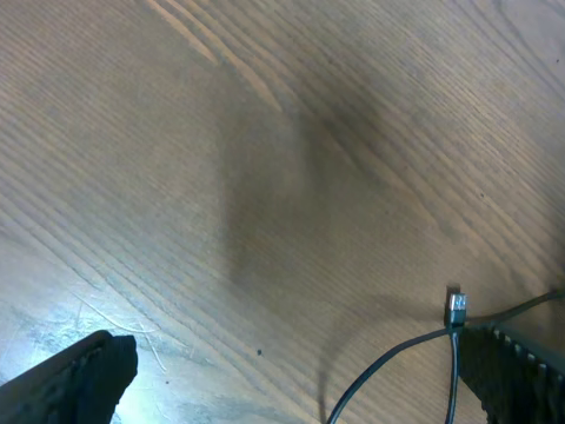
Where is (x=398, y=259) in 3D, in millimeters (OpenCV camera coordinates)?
(93, 38, 303)

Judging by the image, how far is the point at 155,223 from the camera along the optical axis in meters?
0.267

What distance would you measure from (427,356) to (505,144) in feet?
0.667

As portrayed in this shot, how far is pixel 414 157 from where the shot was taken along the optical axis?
0.319 meters

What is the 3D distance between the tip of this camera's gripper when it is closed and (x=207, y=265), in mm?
184

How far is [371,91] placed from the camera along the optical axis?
0.320 m

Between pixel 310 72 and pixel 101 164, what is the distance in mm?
173

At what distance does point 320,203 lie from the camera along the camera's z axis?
0.295 meters

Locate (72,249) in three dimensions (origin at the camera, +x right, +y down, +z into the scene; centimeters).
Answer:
(-13.7, 2.4, 25.4)

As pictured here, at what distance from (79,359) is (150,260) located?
190 mm

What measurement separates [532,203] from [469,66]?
0.139 meters

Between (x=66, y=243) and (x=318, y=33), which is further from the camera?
(x=318, y=33)

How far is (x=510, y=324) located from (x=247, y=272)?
0.750 ft

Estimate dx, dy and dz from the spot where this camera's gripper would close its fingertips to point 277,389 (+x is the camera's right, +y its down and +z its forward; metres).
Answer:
(-0.006, 0.091, 0.174)

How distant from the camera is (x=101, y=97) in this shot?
0.271 meters

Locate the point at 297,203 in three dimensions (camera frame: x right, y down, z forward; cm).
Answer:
(1.1, -0.7, 29.1)

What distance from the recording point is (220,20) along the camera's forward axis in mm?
299

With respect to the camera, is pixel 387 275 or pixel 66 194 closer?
pixel 66 194

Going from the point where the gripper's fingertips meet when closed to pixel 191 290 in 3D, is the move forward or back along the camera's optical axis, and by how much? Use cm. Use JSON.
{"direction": "forward", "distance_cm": 17.1}

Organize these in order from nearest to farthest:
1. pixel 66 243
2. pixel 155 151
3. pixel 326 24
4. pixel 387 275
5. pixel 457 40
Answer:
pixel 66 243, pixel 155 151, pixel 387 275, pixel 326 24, pixel 457 40

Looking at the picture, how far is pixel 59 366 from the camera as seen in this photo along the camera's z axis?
74 mm

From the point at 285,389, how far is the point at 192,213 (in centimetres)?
14.1

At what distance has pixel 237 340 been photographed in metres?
0.268

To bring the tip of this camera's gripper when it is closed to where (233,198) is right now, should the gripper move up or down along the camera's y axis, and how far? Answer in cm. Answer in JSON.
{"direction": "up", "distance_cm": 4.4}

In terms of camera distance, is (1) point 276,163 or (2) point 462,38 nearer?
(1) point 276,163

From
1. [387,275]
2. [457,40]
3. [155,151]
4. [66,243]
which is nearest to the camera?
[66,243]

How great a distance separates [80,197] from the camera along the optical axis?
10.20 inches
